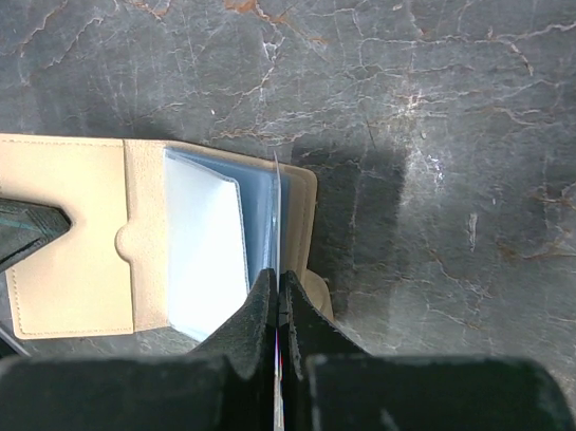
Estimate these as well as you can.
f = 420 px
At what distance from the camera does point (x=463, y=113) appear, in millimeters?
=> About 129 millimeters from the camera.
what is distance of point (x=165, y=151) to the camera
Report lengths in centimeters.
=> Close to 19 centimeters.
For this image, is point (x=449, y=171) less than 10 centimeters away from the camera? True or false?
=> false
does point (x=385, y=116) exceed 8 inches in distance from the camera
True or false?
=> false
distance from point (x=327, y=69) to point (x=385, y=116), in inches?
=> It comes to 1 inch.
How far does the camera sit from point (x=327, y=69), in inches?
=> The depth is 6 inches.
